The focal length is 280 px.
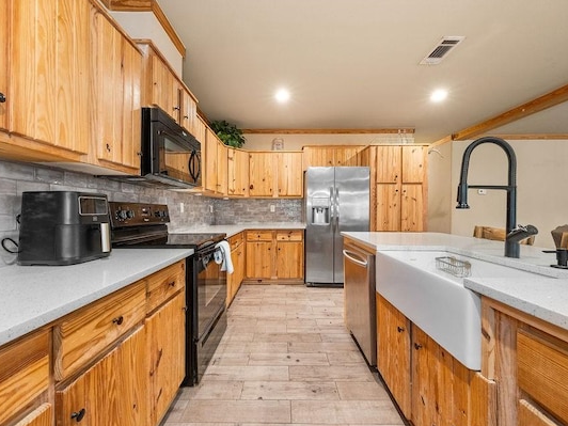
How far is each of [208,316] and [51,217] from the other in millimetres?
1217

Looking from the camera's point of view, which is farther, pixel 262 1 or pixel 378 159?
pixel 378 159

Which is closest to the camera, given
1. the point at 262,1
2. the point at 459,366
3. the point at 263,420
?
the point at 459,366

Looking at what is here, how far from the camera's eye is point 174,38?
8.18 feet

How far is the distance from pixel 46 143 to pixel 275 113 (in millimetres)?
3701

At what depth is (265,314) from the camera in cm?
308

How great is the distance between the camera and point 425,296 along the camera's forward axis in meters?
1.13

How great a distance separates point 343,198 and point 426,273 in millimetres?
3172

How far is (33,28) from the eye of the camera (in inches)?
38.7

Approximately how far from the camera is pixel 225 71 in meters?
3.17

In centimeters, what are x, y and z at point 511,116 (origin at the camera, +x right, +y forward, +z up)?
(356, 449, 149)

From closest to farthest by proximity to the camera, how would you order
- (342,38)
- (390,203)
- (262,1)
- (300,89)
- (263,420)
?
(263,420) → (262,1) → (342,38) → (300,89) → (390,203)

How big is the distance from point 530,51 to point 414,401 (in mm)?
3477

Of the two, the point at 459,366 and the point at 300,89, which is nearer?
the point at 459,366

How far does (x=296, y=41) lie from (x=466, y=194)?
210cm

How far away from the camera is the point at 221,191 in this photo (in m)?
3.88

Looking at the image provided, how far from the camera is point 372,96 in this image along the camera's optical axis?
3864mm

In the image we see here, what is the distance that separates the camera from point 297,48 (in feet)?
9.01

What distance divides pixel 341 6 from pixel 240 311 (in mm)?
3010

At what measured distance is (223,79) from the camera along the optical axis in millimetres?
3364

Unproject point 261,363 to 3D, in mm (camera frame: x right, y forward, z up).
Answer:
(-173, 2072, -1129)

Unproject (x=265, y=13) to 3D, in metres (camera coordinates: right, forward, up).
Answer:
(-0.15, 2.27, 1.59)

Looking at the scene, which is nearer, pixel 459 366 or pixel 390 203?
pixel 459 366
